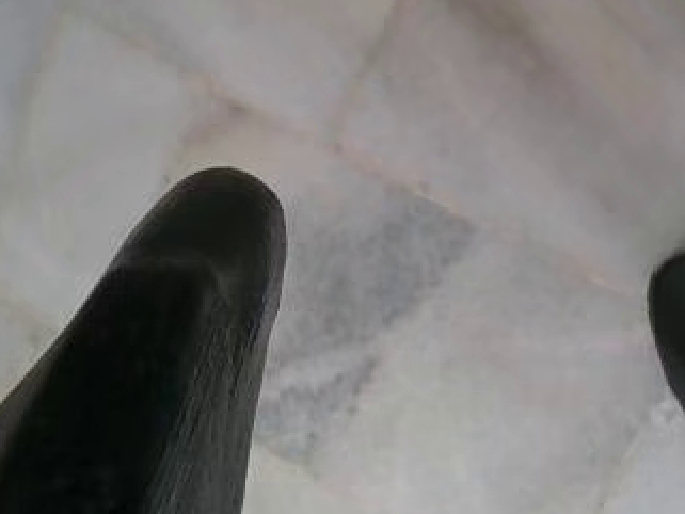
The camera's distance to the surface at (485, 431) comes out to 633 millimeters.
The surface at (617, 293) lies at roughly 592 millimeters from the camera.
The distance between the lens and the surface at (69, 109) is 714 millimeters.
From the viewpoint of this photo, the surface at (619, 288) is 591 millimeters away.
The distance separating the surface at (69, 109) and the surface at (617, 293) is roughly 448 millimeters.
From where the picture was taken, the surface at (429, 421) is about 646 millimeters away.
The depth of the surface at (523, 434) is 624 millimeters.
